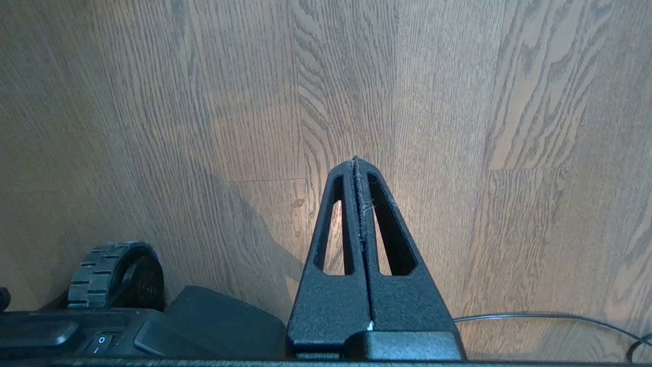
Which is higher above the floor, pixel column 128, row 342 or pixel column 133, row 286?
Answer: Pixel column 128, row 342
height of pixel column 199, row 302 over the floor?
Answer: Approx. 64 mm
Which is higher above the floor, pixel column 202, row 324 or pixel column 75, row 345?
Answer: Pixel column 75, row 345
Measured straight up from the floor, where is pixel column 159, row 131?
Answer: Approx. 0 mm
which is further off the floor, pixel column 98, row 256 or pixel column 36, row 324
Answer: Pixel column 36, row 324
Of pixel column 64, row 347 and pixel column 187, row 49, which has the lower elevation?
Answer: Pixel column 187, row 49
